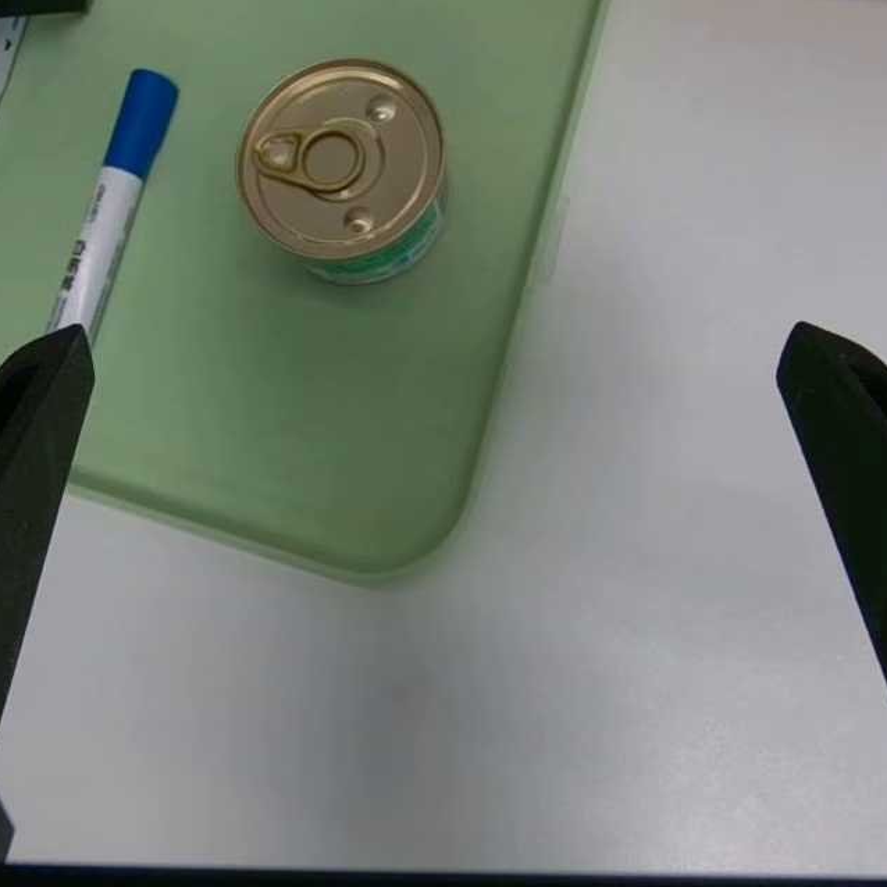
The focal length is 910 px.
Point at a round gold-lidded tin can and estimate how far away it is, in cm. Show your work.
Pixel: (344, 145)
Edge pixels: (342, 60), (342, 282)
Size in the image = 282 - 60 = 222 px
True size: about 7.0 cm
Depth = focal length * true size / size in the image = 910 * 7.0 / 222 = 28.7 cm
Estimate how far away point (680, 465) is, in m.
0.280
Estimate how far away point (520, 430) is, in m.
0.292
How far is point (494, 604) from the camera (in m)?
0.285
